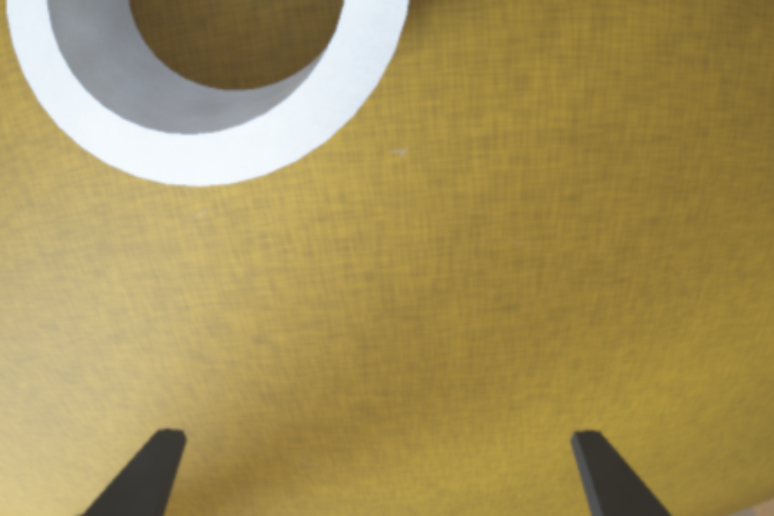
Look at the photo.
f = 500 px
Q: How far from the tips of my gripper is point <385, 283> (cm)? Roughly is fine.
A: roughly 9 cm
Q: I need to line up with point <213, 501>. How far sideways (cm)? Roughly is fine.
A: 11 cm to the left
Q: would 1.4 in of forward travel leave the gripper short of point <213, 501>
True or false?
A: true
